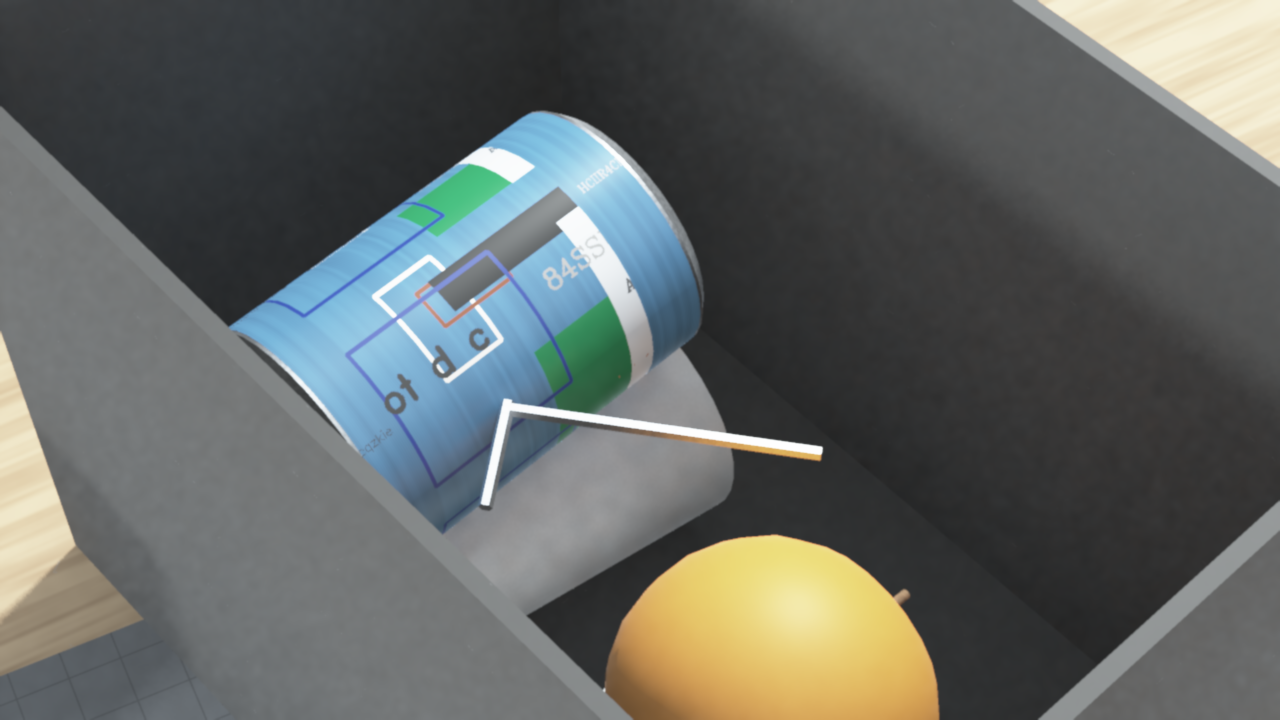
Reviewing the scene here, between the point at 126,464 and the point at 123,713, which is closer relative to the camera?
the point at 126,464

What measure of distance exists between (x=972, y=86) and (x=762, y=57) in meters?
0.083

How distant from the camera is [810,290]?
69.0cm

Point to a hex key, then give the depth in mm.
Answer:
[619,425], 567 mm

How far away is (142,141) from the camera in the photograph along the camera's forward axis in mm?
613

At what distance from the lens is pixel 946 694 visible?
67.8 centimetres

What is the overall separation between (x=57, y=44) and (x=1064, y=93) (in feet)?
0.796

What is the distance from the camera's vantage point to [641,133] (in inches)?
28.14

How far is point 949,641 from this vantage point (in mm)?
689

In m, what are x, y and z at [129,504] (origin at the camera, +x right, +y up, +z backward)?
(-0.136, -0.039, -0.625)

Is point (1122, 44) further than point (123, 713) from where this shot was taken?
Yes

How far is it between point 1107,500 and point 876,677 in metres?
0.137

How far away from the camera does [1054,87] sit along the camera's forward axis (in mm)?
549

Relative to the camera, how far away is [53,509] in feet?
2.361

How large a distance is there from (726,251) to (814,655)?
22.3cm

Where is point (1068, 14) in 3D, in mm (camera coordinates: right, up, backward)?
(156, 126, -850)

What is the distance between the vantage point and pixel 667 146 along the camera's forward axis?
2.319ft

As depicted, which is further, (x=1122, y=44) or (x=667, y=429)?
(x=1122, y=44)
